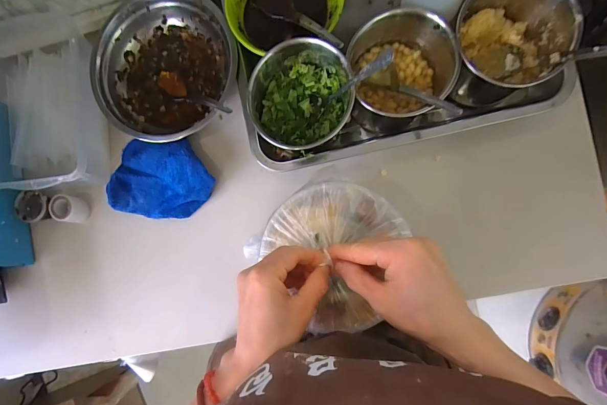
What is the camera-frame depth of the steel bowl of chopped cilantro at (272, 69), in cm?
42.8
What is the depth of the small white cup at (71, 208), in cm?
50.8
